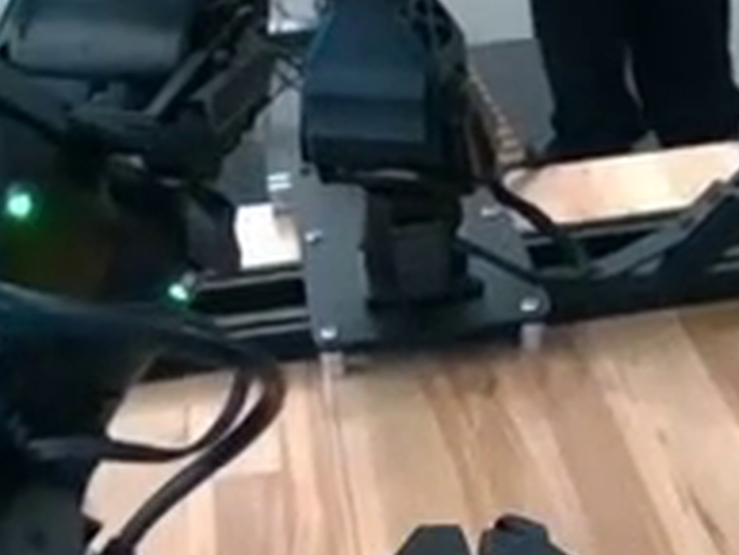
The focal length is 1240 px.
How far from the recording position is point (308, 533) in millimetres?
553

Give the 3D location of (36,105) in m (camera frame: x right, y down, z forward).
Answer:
(-0.083, -0.043, 0.316)

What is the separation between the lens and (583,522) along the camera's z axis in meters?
0.543

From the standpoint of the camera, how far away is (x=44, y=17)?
34.7 cm

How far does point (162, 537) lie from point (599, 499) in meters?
0.199

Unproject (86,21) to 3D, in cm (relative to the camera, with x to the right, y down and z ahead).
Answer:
(-7.7, -6.9, 34.3)

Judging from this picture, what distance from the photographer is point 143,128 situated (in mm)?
326

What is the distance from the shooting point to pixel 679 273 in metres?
0.671

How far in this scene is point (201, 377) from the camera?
26.17 inches

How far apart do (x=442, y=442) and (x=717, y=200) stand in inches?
7.79

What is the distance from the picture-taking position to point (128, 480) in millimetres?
599

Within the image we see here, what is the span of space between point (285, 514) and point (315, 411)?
8.0 centimetres

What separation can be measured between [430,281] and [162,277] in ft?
1.035

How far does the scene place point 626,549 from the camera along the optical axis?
526 millimetres

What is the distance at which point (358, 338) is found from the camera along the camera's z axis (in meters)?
0.653

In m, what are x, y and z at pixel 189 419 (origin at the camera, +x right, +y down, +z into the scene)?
(-0.092, 0.074, 0.636)
